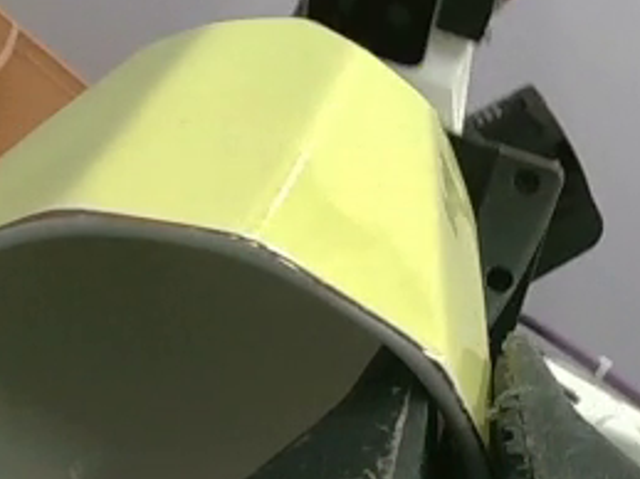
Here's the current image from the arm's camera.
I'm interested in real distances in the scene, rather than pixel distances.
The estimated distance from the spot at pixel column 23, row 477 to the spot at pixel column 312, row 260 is 7 cm.
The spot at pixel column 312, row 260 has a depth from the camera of 11 cm.
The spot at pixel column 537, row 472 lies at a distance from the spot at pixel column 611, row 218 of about 69 cm.
